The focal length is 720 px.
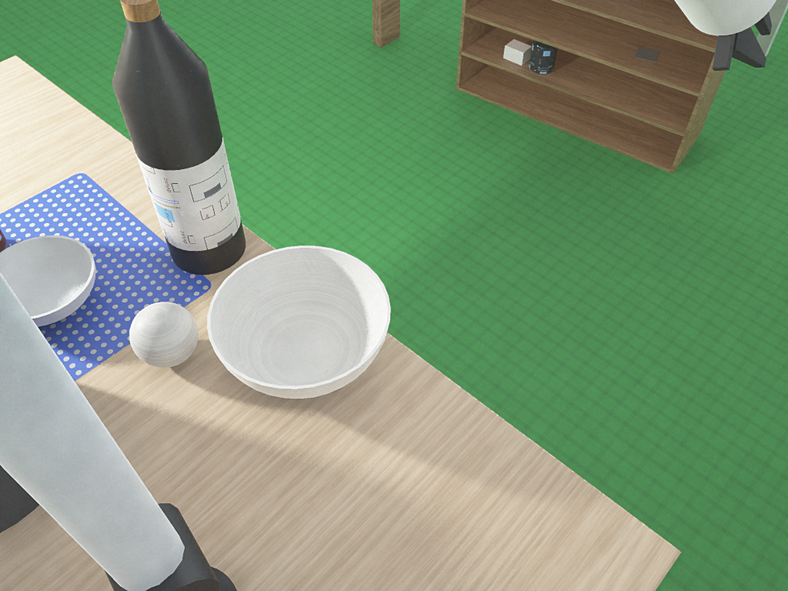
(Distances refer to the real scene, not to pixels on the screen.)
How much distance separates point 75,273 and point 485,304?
1218mm

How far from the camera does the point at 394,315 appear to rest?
1.86 m

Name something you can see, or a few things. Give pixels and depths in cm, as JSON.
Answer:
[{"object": "bowl", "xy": [299, 321], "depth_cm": 78.2}]

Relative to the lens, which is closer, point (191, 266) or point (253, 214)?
point (191, 266)

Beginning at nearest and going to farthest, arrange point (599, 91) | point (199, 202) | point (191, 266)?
point (199, 202) → point (191, 266) → point (599, 91)

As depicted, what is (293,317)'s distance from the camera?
0.78 meters

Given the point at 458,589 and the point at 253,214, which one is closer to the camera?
the point at 458,589

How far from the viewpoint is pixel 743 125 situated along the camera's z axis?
7.765 ft

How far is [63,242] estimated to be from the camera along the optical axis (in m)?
0.81

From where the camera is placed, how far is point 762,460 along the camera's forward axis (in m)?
1.59

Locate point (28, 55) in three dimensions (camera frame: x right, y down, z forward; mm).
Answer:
(-1331, -875, 2629)

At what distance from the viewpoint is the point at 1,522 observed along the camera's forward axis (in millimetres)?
628

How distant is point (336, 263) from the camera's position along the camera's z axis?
0.77 meters

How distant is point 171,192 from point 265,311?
15.5 centimetres

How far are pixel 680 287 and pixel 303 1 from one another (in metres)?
1.87

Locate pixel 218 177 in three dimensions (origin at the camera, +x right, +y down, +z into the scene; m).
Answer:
(-0.181, -0.122, 0.748)

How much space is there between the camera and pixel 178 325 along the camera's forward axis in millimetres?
710

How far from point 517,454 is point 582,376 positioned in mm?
1103
